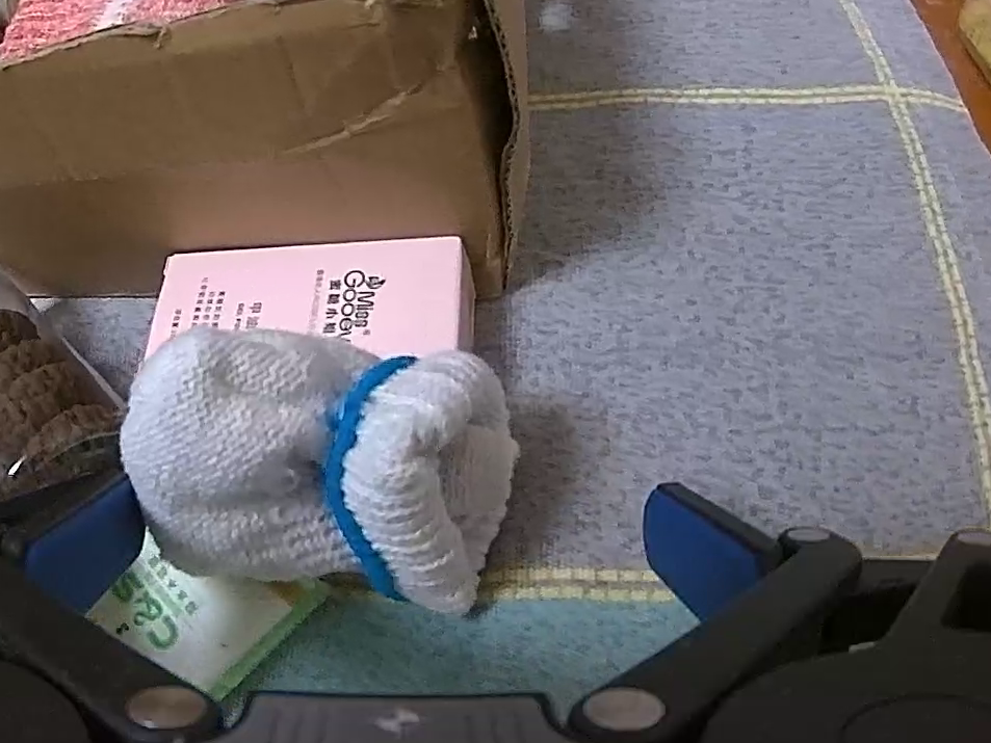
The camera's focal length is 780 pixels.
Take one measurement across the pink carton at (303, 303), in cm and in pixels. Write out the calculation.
True span ≈ 8.3 cm
Endpoints: (155, 312), (472, 293)
Apparent span = sqrt((472 - 155)^2 + (312 - 293)^2) = 318 px
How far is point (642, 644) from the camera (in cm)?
15.8
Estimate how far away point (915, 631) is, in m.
0.060
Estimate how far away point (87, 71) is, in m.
0.143
